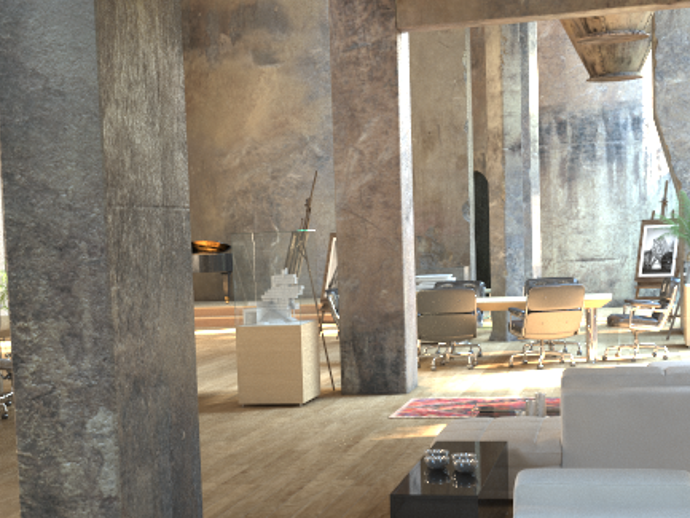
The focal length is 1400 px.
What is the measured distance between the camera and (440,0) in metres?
12.9

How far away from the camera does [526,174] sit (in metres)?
20.8

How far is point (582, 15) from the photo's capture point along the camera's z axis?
1289 cm

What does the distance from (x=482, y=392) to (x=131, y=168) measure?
767 cm

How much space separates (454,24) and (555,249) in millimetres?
13537

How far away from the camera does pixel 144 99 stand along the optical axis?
5.98m

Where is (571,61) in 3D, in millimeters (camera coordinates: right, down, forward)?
(3958, -3463, 25957)

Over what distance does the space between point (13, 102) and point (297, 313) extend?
39879 millimetres

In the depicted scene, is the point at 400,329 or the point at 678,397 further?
the point at 400,329

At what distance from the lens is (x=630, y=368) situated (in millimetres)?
7563

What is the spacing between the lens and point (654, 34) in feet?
62.9

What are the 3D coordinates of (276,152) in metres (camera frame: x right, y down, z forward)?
(-1.33, -2.02, 27.02)

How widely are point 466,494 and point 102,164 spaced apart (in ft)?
6.69

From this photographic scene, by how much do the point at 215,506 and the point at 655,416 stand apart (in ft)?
7.85

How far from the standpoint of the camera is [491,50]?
18998 millimetres

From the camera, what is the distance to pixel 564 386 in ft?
24.9

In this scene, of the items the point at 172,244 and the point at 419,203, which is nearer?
the point at 172,244

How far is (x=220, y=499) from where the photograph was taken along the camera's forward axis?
26.0 ft

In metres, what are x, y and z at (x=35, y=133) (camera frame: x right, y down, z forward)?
(-1.23, -0.50, 5.52)

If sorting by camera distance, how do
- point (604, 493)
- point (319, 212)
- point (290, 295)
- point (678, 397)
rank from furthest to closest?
point (319, 212)
point (290, 295)
point (678, 397)
point (604, 493)

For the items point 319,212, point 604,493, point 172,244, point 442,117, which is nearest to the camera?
point 604,493

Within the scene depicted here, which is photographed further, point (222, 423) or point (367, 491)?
point (222, 423)

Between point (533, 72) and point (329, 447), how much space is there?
14706 millimetres
